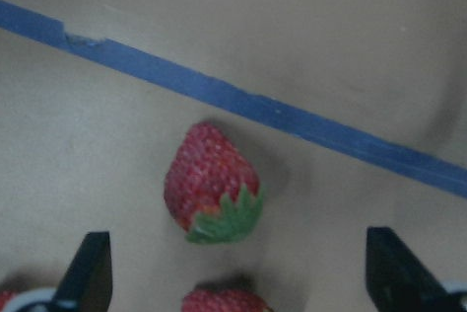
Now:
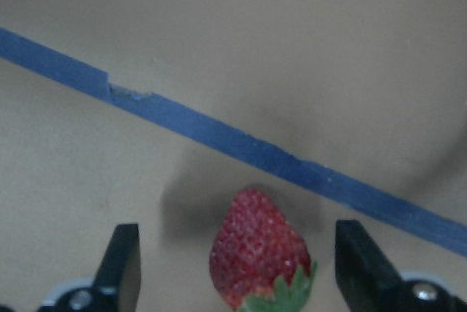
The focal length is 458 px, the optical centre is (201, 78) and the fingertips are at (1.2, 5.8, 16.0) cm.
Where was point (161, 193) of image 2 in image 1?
[120, 133]
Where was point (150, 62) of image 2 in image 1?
[103, 10]
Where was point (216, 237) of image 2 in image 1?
[170, 166]
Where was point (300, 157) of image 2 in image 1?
[249, 91]
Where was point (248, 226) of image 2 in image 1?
[197, 152]
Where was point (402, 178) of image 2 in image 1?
[347, 106]
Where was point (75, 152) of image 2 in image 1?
[37, 100]
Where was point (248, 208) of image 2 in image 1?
[198, 138]
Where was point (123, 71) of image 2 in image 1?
[78, 20]
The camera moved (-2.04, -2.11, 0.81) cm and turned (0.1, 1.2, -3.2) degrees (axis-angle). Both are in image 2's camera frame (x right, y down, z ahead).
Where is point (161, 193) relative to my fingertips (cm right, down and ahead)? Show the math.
Match in image 1: (120, 133)
Lens distortion: small
With the camera's turn undone = (120, 133) rotated by (-0.1, -1.2, 3.2) degrees = (107, 129)
Disparity in y = 129 - 193 = -64 px
Pixels from centre = 129 - 78 = 51 px
Depth = (focal length * move down - pixels from centre * move ahead) / disparity = (458 * (-2.11) - 51 * 0.81) / (-64) = (-966.38 - 41.31) / (-64) = -1007.69 / (-64) = 15.7 cm
Right of the camera = (x - centre x) * depth / focal length = (161 - 201) * 15.7 / 458 = -1.4 cm
Down from the camera = (y - centre y) * depth / focal length = (193 - 78) * 15.7 / 458 = 3.9 cm
Offset = (right, down, depth) - fingertips = (-1.4, 3.9, 15.7) - (1.2, 5.8, 16.0) = (-2.6, -1.9, -0.3) cm
Between the fingers? no
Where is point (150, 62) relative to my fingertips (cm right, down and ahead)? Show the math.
Match in image 1: (103, 10)
Lens distortion: small
With the camera's turn undone = (103, 10) rotated by (-0.1, -1.2, 3.2) degrees = (97, 5)
Disparity in y = 5 - 62 = -57 px
Pixels from centre = 5 - 78 = -73 px
Depth = (focal length * move down - pixels from centre * move ahead) / disparity = (458 * (-2.11) - (-73) * 0.81) / (-57) = (-966.38 - (-59.13)) / (-57) = -907.25 / (-57) = 15.9 cm
Right of the camera = (x - centre x) * depth / focal length = (150 - 201) * 15.9 / 458 = -1.8 cm
Down from the camera = (y - centre y) * depth / focal length = (62 - 78) * 15.9 / 458 = -0.6 cm
Offset = (right, down, depth) - fingertips = (-1.8, -0.6, 15.9) - (1.2, 5.8, 16.0) = (-3.0, -6.4, -0.1) cm
Between the fingers? no
